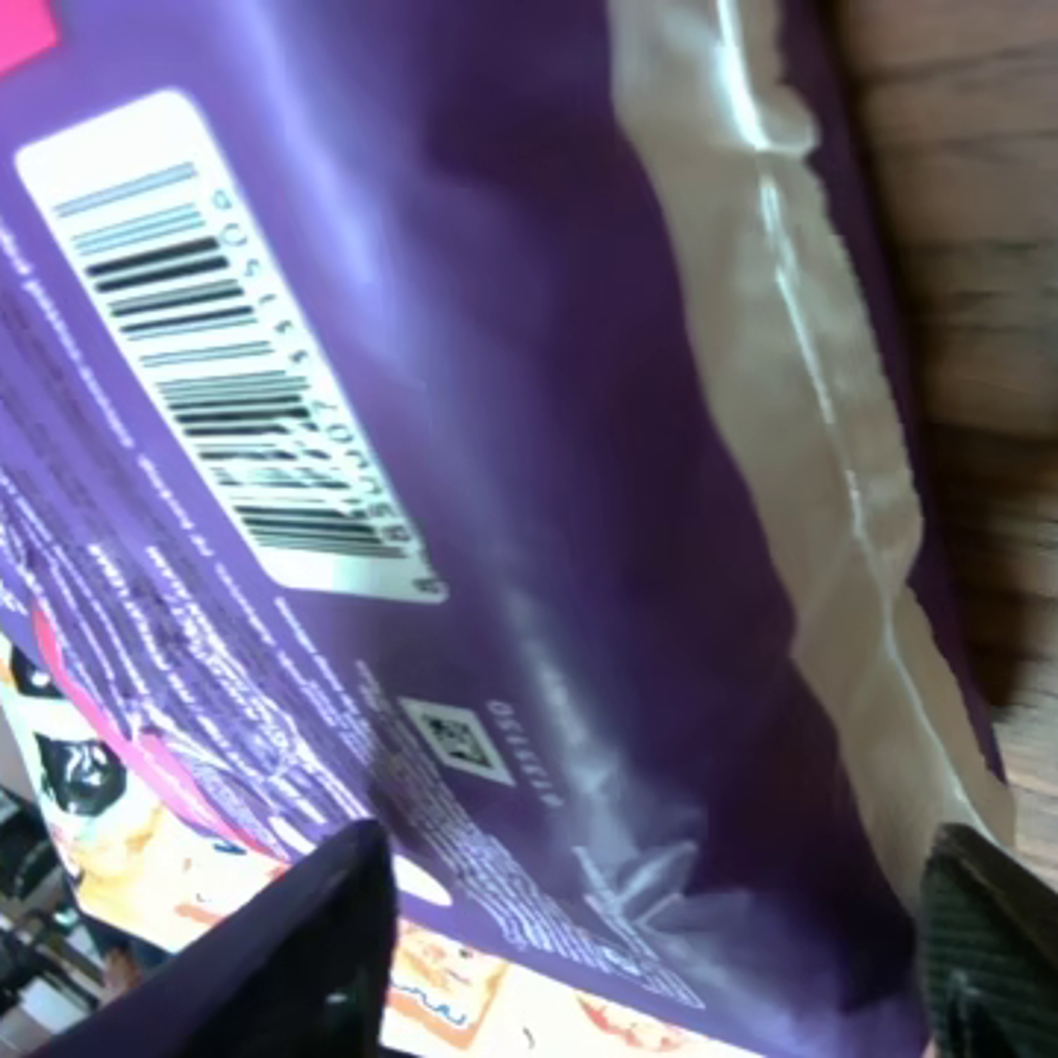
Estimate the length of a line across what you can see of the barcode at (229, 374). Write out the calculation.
True size ≈ 3.8 cm
Opposite edges: (97, 117), (342, 593)
Apparent size = √((342 − 97)² + (593 − 117)²) = 535 px
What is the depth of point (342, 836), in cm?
8.7
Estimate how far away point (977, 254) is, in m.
0.091
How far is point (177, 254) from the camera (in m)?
0.063
